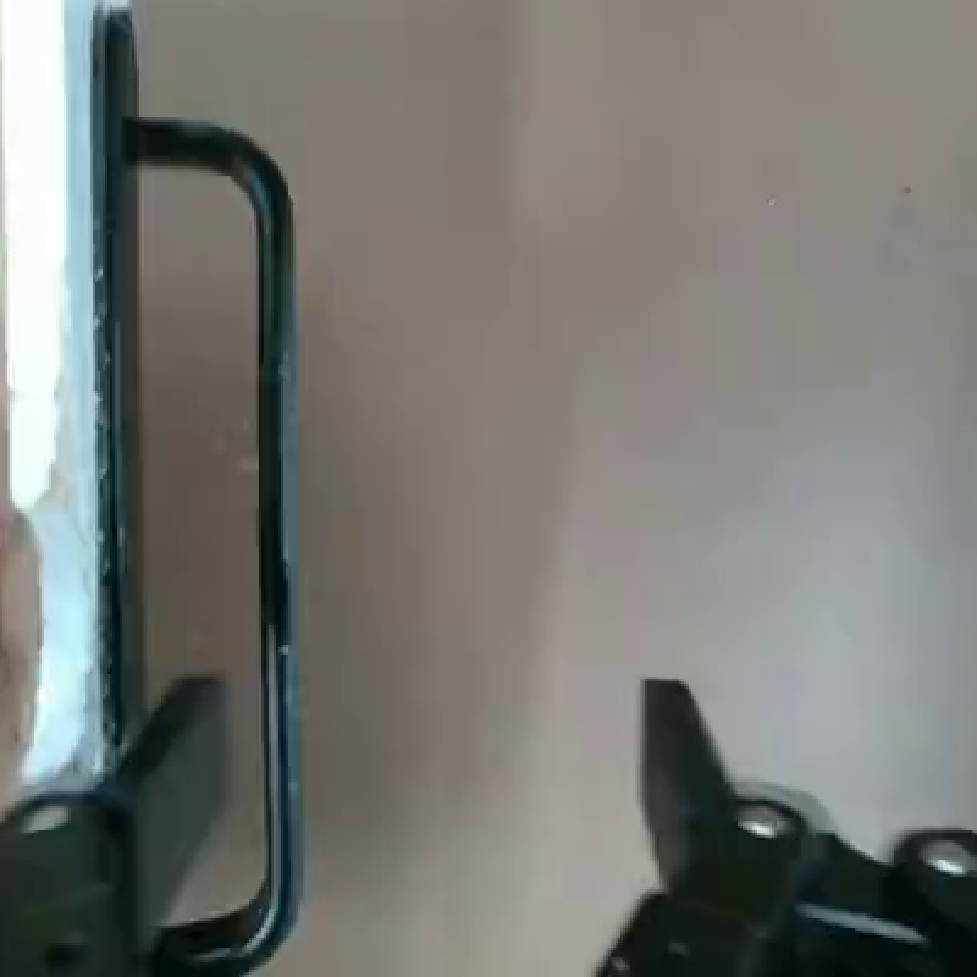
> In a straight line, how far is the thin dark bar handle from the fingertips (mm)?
About 50 mm.
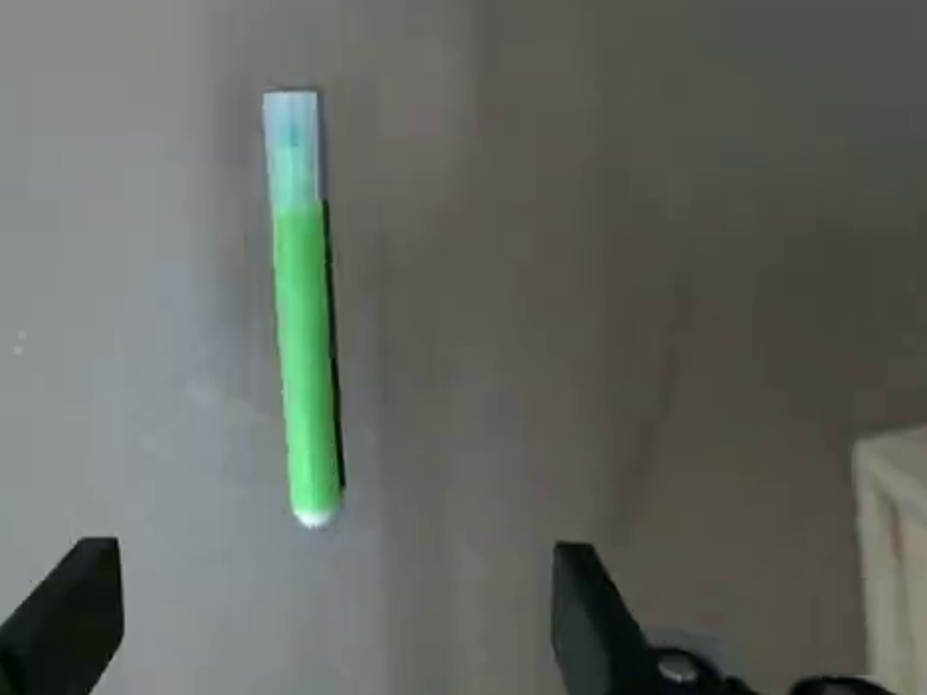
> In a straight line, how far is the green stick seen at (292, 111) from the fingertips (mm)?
About 120 mm.
